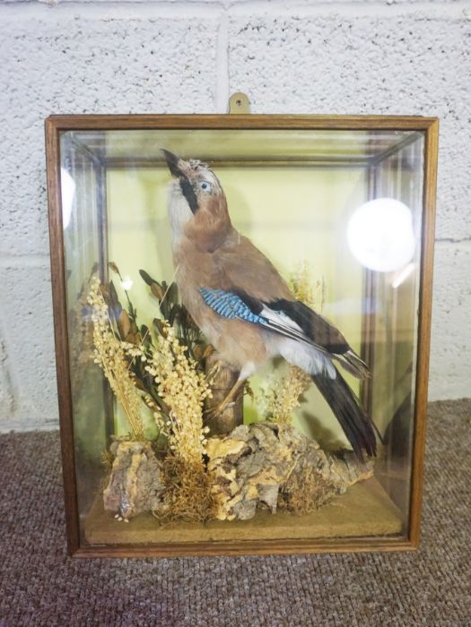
Question: Can you estimate how wide the wooden frame actually is?
A: 9.2 cm B: 30.6 cm C: 16.8 cm
Answer: B

Question: How long is the rock piece @ column 276, row 470?
A: 26.4 cm B: 48.8 cm C: 14.3 cm
Answer: C

Question: Is the breadth of the glass display case smaller than 20 cm?
A: No B: Yes
Answer: A

